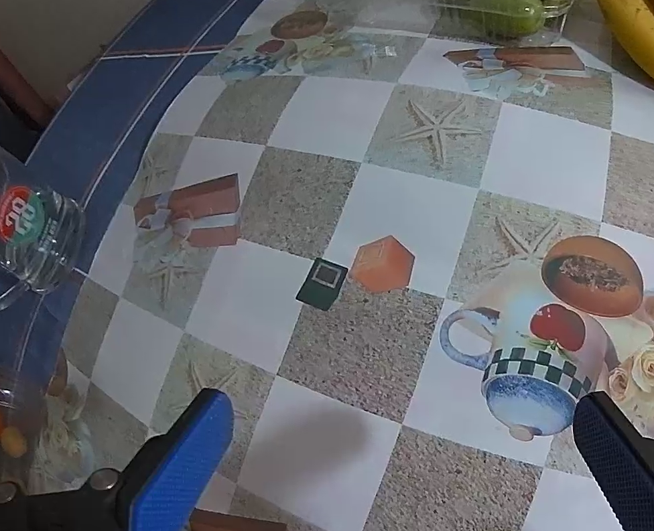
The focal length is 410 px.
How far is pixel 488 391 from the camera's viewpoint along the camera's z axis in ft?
0.544

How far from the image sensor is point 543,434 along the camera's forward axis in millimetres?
150

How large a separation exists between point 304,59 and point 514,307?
23.0 cm

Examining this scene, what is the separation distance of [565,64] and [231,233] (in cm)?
24.2

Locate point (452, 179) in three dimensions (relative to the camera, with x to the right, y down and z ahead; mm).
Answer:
(66, -46, 207)

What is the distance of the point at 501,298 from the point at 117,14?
742 mm

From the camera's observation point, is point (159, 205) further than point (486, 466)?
Yes

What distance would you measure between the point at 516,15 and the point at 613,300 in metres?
0.188

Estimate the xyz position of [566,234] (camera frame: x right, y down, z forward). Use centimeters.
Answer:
(11.7, -1.6, 17.7)

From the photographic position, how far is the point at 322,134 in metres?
0.245

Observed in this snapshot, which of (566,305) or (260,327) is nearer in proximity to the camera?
(566,305)

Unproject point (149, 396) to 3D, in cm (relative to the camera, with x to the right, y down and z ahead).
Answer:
(-10.8, 7.6, 22.2)

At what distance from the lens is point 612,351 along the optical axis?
15.1cm

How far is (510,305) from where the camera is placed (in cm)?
17.6

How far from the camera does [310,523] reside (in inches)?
6.61

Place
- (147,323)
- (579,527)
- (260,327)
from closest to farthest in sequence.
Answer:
(579,527)
(260,327)
(147,323)

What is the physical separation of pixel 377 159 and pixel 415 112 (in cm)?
3.9

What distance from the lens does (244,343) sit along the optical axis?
0.214 metres

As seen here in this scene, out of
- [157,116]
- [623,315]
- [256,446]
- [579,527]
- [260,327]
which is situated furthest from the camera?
[157,116]

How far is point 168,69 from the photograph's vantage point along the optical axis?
0.355m

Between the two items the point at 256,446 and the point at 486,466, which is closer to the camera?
the point at 486,466

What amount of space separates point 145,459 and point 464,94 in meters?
0.241

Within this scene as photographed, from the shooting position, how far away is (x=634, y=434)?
71mm
